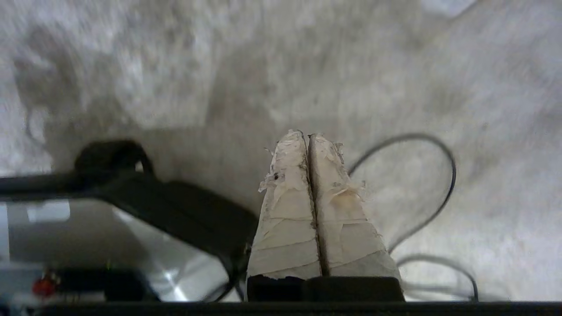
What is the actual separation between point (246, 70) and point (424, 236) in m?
0.486

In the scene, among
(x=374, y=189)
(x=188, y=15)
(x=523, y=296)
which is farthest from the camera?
(x=523, y=296)

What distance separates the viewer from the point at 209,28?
0.456 meters

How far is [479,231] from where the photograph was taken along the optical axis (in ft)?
1.909

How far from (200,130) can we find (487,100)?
0.500m

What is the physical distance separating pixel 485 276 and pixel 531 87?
410 mm

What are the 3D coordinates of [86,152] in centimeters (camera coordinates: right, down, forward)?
(-33.7, -1.1, 48.5)

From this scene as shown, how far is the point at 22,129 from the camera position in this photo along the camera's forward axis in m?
0.547

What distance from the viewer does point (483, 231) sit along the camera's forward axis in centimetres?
58.1

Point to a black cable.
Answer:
(454, 172)

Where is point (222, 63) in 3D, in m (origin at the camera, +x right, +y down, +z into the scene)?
(-0.102, -0.160, 0.477)

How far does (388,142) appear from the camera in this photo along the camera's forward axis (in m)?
0.517

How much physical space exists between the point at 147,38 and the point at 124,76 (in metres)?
0.081

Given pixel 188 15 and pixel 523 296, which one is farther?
pixel 523 296

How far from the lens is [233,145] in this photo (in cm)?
53.4

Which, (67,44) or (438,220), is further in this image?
(438,220)

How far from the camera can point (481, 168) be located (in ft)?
1.727

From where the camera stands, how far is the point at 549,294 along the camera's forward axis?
632 millimetres
